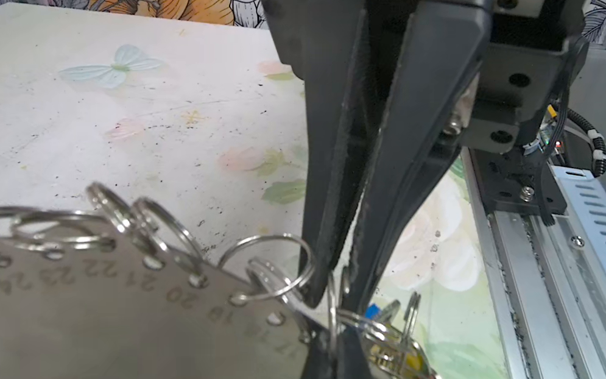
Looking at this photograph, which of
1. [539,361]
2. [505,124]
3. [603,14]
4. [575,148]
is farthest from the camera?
[603,14]

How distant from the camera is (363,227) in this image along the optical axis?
0.336 ft

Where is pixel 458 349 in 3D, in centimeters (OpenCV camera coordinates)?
(9.9, 9.1, 26.6)

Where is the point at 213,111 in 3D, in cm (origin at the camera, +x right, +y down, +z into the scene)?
(-9.7, -8.4, 45.7)

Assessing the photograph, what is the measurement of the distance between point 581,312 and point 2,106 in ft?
1.850

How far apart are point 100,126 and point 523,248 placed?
16.17 inches

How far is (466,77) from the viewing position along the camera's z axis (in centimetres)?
10.1

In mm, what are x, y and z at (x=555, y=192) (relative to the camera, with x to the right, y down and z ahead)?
(227, 2, 353)

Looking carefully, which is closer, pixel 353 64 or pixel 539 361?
pixel 353 64

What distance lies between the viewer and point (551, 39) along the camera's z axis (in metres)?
0.114

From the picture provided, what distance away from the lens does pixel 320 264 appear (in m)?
0.107

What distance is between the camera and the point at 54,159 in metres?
0.395

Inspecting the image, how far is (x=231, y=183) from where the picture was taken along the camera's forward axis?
372 mm

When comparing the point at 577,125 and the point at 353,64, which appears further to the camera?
the point at 577,125

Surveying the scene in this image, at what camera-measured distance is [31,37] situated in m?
0.585

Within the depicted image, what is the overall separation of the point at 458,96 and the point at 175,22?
627 millimetres

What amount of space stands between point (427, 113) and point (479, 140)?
0.193 ft

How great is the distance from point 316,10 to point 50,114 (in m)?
0.428

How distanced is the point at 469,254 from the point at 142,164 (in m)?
0.292

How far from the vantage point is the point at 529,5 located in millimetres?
109

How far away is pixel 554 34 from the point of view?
0.374 feet

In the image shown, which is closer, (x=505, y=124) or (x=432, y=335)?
(x=505, y=124)

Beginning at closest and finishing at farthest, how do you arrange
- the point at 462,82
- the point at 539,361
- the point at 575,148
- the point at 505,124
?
1. the point at 462,82
2. the point at 505,124
3. the point at 539,361
4. the point at 575,148
